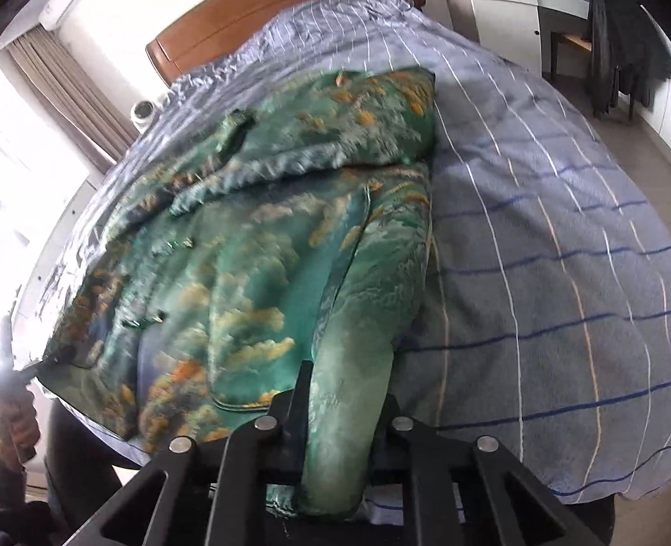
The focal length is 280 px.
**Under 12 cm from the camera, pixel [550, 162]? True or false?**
false

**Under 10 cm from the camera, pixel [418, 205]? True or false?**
false

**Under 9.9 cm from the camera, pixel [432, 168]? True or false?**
false

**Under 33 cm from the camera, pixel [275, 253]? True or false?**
true

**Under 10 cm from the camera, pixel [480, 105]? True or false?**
false

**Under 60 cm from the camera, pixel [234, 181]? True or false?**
true

